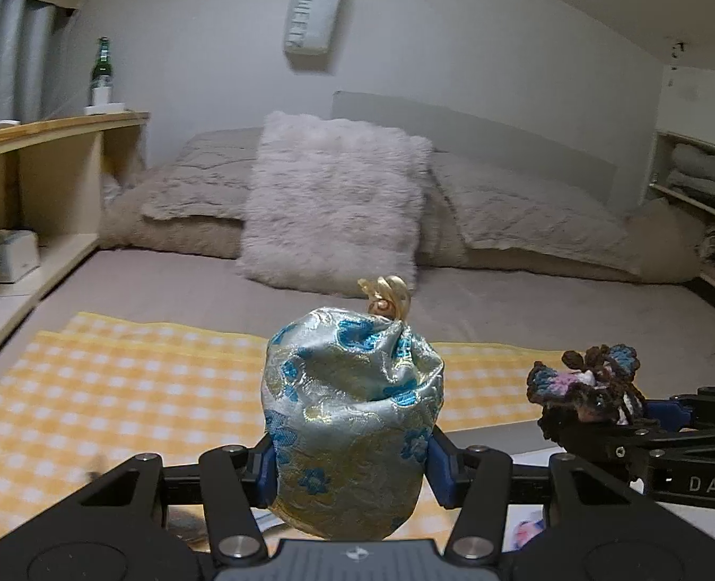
[INFO] the yellow checked cloth located at x=107, y=387–the green bottle located at x=102, y=71 distance (cm): 99.5
[INFO] the pale blue brocade pouch located at x=351, y=418 camera range (cm): 10.9
[INFO] the yellow checked cloth located at x=107, y=387 z-depth (cm): 40.6
[INFO] point-to-point distance the spot at pixel x=519, y=435–the fluffy cushion located at x=336, y=201 (cm): 52.2
[INFO] the spot at pixel x=116, y=149 z-depth (cm): 96.6
[INFO] the green bottle located at x=102, y=71 depth from viewpoint (cm): 85.3
[INFO] measured depth of the fluffy cushion located at x=336, y=201 (cm): 73.9
[INFO] the spot at pixel x=92, y=516 camera range (cm): 5.4
